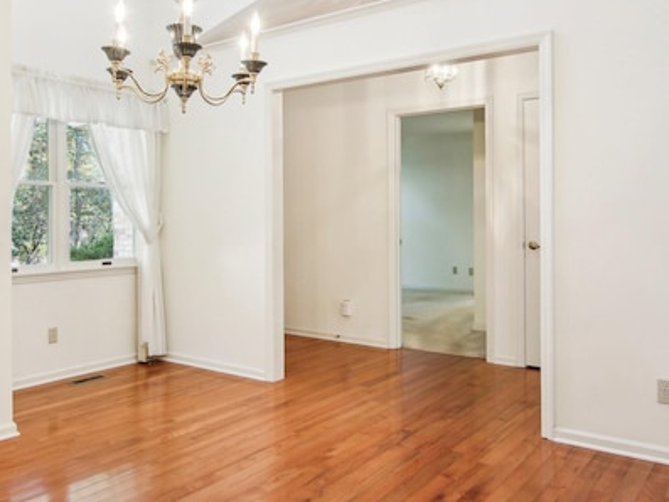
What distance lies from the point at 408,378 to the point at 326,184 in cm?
236

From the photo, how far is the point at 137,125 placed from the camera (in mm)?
4968

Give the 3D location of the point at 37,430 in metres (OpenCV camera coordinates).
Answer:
(-1.82, 1.09, 3.58)

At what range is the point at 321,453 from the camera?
3264 millimetres

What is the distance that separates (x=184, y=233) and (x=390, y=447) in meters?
2.73

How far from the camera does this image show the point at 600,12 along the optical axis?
3.27m

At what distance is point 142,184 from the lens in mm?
5109

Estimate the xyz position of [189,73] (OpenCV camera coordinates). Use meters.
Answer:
(-0.68, -0.83, 2.72)

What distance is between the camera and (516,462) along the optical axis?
10.4 feet

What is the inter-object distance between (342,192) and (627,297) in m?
3.36

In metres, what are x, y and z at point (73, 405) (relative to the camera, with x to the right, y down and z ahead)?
(-1.82, 1.07, 4.08)

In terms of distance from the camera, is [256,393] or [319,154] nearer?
[256,393]

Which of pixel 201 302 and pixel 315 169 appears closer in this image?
pixel 201 302

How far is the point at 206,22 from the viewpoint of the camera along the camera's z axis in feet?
16.3

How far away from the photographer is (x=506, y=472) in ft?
9.99

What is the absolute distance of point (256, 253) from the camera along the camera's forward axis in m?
4.72

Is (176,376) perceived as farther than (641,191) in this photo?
Yes

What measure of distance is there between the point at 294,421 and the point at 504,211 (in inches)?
105

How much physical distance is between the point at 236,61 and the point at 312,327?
2983mm

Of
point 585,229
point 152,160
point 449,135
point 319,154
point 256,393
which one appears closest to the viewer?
point 585,229

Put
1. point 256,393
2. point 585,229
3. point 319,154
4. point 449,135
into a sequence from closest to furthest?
point 585,229 → point 256,393 → point 319,154 → point 449,135

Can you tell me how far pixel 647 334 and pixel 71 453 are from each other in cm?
316

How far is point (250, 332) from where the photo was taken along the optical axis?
4805mm
